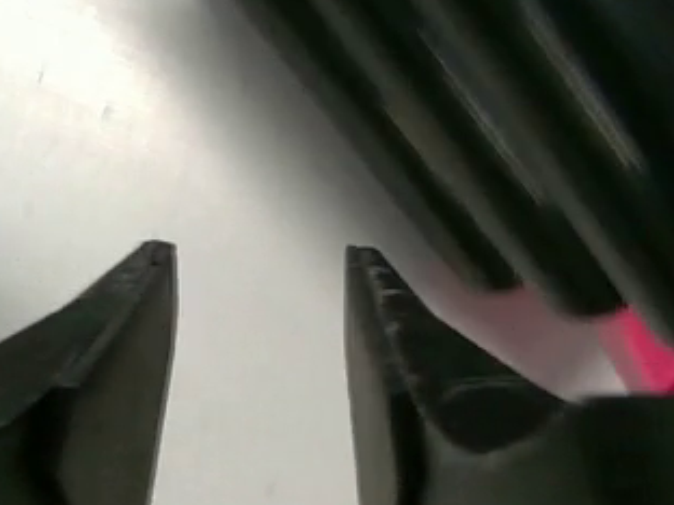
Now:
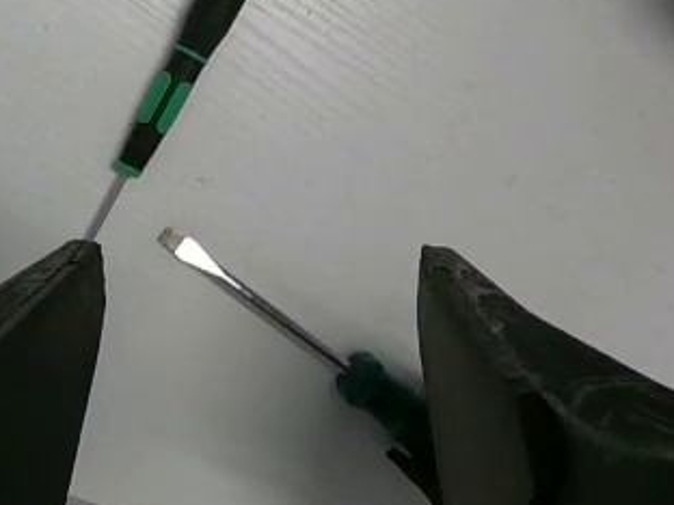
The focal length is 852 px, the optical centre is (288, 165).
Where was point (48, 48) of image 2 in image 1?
out of view
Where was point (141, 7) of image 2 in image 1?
out of view
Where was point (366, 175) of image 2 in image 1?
out of view
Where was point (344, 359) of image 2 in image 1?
out of view
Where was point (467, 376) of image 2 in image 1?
on the gripper
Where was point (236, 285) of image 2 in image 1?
out of view
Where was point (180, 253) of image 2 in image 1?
out of view
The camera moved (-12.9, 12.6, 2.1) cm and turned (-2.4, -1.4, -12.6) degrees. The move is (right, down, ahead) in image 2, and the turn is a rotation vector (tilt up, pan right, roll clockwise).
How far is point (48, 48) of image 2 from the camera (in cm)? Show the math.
Match in image 1: out of view, so can't triangulate
Depth ≈ 30.2 cm
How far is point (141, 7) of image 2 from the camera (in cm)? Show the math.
Match in image 1: out of view, so can't triangulate
Depth ≈ 31.1 cm
